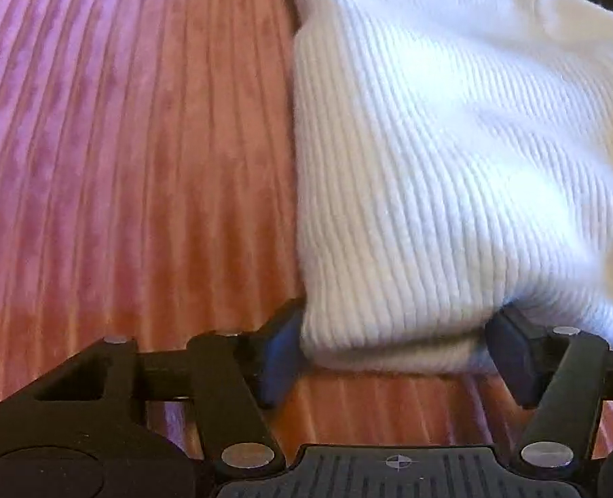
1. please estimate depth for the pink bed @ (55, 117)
17.7 cm.
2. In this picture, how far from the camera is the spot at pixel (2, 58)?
18.5 cm.
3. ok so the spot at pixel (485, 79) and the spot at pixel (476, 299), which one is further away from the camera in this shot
The spot at pixel (485, 79).
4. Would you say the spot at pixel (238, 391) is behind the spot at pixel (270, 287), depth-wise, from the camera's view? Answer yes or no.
No.
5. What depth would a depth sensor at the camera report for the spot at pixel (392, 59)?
17.9 cm.
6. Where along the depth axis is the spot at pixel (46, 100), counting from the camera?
17.9 cm.
